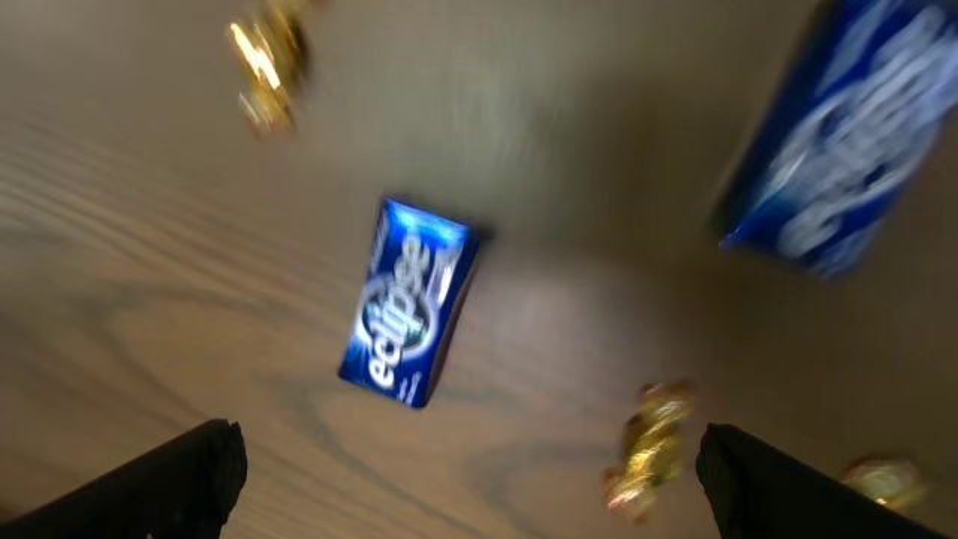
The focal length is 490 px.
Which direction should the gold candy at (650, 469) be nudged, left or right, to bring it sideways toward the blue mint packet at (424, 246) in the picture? left
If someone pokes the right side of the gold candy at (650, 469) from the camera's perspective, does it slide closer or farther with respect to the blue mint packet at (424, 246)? closer
